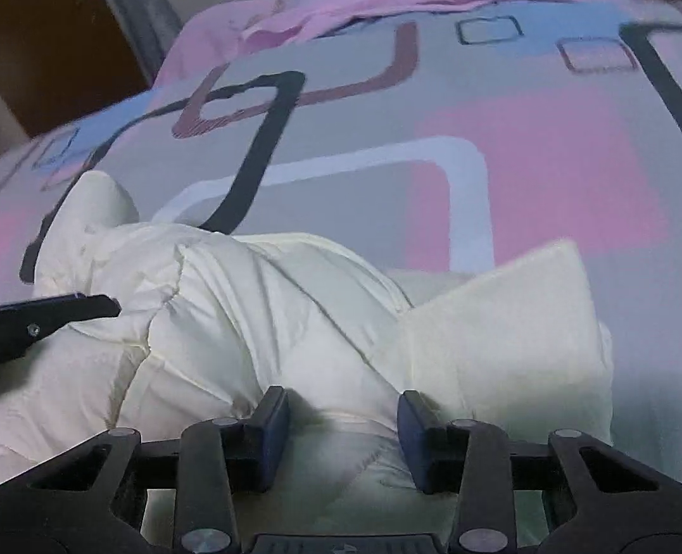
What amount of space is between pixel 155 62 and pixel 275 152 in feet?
5.258

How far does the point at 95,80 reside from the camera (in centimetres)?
171.4

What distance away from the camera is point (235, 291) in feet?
0.487

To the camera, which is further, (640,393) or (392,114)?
(392,114)

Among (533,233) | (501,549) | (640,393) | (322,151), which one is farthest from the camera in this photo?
(322,151)

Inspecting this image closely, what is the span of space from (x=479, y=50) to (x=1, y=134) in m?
2.414

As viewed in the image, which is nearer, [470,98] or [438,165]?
[438,165]

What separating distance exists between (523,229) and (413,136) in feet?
0.342

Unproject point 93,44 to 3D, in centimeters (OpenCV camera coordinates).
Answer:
(-102.3, -96.9, 158.9)

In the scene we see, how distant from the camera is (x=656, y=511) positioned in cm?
5.6

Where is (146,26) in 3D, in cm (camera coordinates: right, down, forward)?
(-71.9, -92.8, 146.7)

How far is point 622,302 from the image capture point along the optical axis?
17.3cm

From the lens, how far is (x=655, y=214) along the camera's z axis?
0.196 metres

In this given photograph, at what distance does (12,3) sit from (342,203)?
6.998 ft

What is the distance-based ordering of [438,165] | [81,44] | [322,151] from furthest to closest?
[81,44], [322,151], [438,165]

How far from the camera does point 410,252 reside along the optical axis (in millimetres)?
218

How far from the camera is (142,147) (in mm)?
401

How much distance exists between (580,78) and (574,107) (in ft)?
0.139

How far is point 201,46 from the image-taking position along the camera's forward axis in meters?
0.911

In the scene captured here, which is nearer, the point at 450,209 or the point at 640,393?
the point at 640,393

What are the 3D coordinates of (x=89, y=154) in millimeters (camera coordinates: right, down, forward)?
(-269, -132, 444)

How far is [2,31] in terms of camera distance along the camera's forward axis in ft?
4.877

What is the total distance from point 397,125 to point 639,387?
0.214 m
